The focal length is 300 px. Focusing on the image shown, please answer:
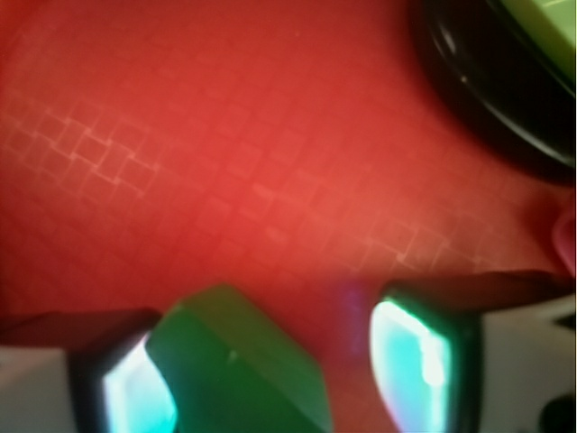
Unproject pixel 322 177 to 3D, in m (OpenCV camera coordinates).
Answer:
(0.012, -0.011, 0.073)

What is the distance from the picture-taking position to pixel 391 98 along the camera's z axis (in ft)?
0.25

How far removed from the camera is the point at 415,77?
7.6 centimetres

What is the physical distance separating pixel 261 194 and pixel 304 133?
1.9 centimetres

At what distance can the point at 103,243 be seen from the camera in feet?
0.24

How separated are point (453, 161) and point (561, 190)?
30mm

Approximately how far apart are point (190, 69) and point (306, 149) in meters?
0.04

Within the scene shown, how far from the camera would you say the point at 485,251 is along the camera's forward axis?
0.07 metres

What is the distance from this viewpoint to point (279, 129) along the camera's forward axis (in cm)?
7.6

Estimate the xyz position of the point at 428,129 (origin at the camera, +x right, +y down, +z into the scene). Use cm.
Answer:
(3.9, -2.3, 7.4)

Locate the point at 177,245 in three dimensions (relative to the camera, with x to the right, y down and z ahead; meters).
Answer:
(-0.024, 0.006, 0.072)

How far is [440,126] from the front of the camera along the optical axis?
0.07 metres

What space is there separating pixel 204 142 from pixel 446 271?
6.7cm

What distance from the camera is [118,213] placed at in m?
0.07

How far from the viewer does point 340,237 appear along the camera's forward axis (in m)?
0.07

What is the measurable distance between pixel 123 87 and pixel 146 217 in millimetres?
38

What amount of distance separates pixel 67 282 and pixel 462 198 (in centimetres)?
10.1

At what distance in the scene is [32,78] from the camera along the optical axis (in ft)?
0.27
